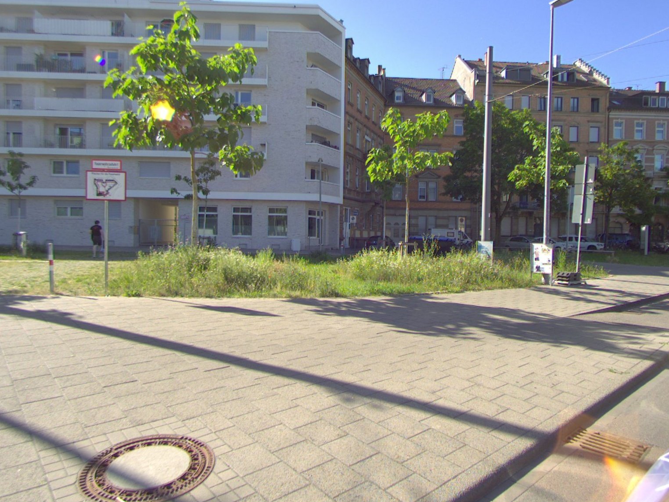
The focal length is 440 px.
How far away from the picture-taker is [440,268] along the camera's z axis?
12.6 m

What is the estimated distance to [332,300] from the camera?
8.69 m

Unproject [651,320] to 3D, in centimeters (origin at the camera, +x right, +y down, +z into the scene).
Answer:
(587, 124, 825)

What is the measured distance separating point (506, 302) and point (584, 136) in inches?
1988

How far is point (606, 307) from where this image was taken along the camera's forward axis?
9.88 m

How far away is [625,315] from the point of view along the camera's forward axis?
8.87 metres

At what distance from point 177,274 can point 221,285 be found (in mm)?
1015

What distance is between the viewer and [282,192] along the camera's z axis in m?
33.8

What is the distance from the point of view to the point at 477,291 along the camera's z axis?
10.8m

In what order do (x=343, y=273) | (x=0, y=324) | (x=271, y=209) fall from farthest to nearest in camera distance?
(x=271, y=209)
(x=343, y=273)
(x=0, y=324)

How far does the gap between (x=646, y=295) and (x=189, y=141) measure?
12322 mm

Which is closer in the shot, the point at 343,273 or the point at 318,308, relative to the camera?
the point at 318,308

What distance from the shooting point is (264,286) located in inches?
383

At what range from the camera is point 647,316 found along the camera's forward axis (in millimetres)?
9105

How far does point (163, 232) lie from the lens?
4076 cm

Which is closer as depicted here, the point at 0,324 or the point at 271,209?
the point at 0,324

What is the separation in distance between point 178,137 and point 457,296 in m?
7.10

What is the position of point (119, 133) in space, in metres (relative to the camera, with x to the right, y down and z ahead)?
(-4.93, -2.59, 9.82)

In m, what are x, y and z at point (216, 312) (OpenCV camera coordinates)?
(-1.91, 0.96, 7.01)

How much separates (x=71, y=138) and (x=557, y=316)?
35.3m

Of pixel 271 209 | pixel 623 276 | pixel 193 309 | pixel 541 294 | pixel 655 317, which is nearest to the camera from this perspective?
pixel 193 309

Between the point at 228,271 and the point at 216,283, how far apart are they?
497 mm

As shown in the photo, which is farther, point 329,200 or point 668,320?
point 329,200
